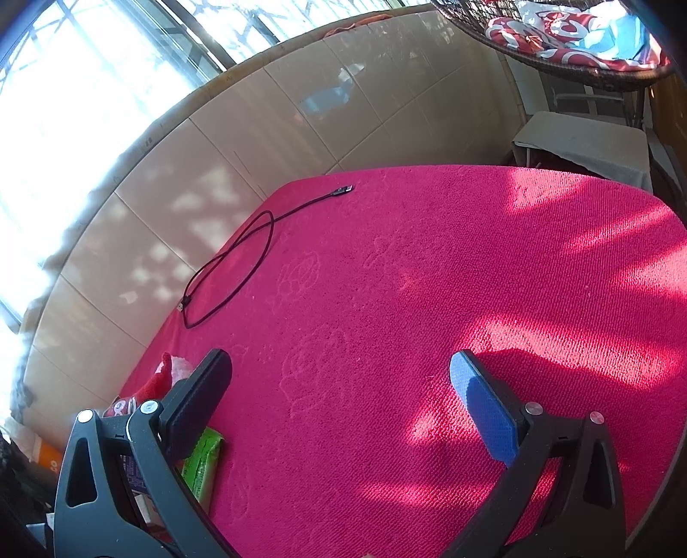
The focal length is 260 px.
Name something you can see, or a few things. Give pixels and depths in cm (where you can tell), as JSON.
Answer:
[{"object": "plush toy", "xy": [157, 381], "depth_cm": 16.5}, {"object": "tiled wall", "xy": [257, 142], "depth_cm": 46.8}, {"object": "loose black cable", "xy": [232, 257]}, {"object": "cloth-covered stool", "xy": [588, 142]}, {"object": "wicker chair", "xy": [579, 34]}, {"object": "pink cloth", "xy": [429, 279], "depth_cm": 15.3}]

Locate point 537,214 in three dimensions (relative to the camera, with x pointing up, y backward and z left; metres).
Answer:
(0.041, -0.126, -0.121)

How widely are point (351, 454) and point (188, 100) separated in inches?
24.87

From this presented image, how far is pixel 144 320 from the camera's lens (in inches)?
16.42

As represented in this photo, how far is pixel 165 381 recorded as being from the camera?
6.66 inches

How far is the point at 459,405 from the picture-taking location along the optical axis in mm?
99

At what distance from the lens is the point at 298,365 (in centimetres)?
17.3

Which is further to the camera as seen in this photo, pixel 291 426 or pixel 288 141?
pixel 288 141

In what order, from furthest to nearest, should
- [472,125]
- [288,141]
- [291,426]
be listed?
[472,125] > [288,141] > [291,426]

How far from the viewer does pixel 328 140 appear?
1.822ft

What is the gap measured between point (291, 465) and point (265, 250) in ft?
0.826

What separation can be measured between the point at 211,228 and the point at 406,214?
0.401m

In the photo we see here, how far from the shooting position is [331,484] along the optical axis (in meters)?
0.106

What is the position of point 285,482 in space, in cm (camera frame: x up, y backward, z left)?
(-11.7, -11.7, 3.1)

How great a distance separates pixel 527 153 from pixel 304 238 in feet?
3.413

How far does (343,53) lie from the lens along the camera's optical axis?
503 mm

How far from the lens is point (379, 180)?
267 millimetres
